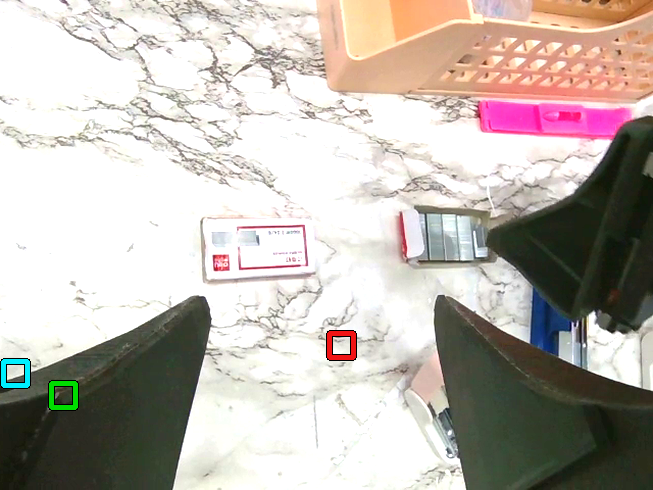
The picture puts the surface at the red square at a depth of 11.6 in.
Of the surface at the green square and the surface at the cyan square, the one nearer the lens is the surface at the green square.
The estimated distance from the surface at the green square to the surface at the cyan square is 8.4 in.
